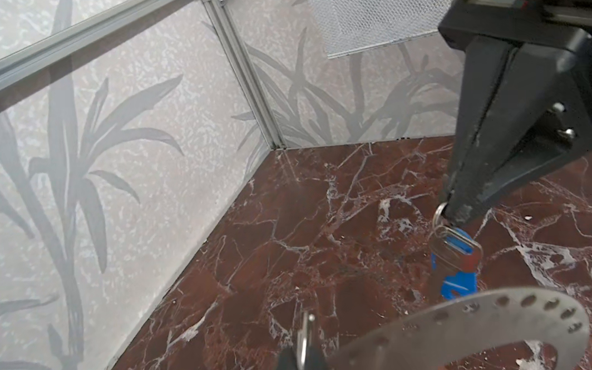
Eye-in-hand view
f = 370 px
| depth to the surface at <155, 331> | 587 mm |
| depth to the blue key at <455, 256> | 182 mm |
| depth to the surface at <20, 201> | 508 mm |
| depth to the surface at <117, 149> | 622 mm |
